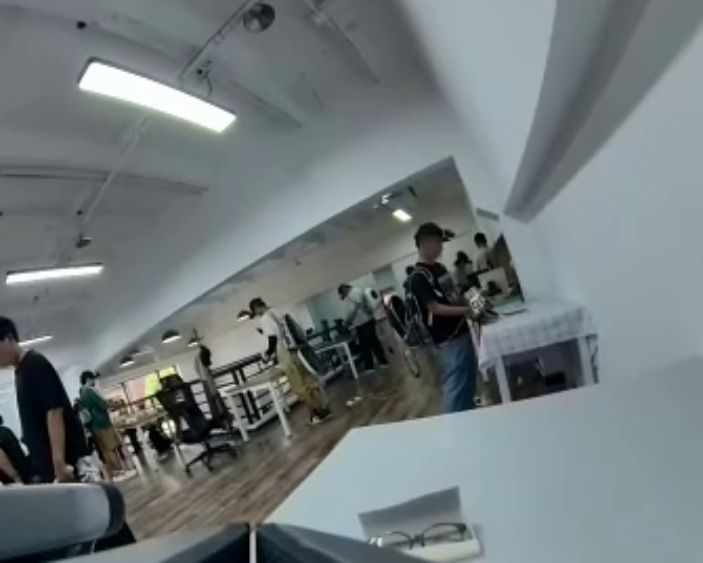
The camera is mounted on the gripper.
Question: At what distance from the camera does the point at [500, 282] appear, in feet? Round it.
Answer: From the viewpoint of this photo, the point at [500, 282] is 13 feet away.

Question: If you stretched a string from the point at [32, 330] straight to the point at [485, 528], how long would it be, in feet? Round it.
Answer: The Euclidean distance from the point at [32, 330] to the point at [485, 528] measures 23 feet.

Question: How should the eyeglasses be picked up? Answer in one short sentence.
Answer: Grip them gently by the frame and avoid touching or squeezing the lenses.

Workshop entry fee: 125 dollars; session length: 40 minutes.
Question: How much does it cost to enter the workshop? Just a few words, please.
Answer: 125 dollars

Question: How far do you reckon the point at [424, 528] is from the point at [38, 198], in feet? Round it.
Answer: The distance of the point at [424, 528] from the point at [38, 198] is about 15 feet.

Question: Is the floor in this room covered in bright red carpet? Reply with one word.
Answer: No

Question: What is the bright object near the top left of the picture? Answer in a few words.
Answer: A rectangular ceiling light

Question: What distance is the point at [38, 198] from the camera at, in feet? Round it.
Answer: Judging by eye, the point at [38, 198] is 9 feet from the camera.

